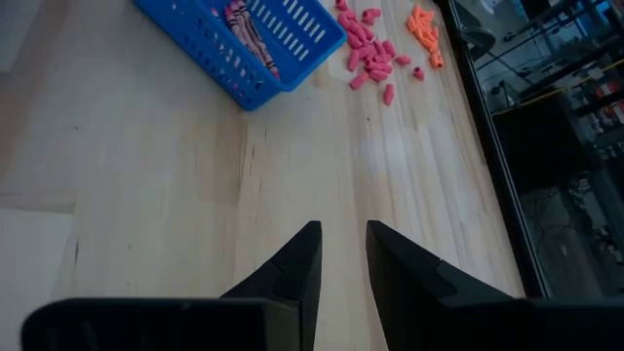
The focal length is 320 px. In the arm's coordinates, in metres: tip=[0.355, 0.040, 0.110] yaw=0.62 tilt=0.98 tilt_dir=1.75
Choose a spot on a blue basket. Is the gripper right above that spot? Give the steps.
Blue basket: at (302, 33)
Where the gripper would land: (225, 283)
Gap right in the image ≈ 0.031 m
Gap up in the image ≈ 0.220 m
Image right, in the arm's axes = (cos(yaw), sin(yaw)) = (cos(0.62), sin(0.62)) = (0.814, 0.581)
Image up, in the arm's axes = (-sin(yaw), cos(yaw)) = (-0.581, 0.814)
Move = gap right × image right + gap up × image up = 0.031 × (0.814, 0.581) + 0.220 × (-0.581, 0.814) = (-0.103, 0.197) m
Target = tip + move = (0.355, 0.040) + (-0.103, 0.197) = (0.252, 0.237) m
Distance to move = √((-0.103)² + 0.197²) = 0.222 m
Lined up (within 0.02 m)? 0.222 ≥ 0.02, so no
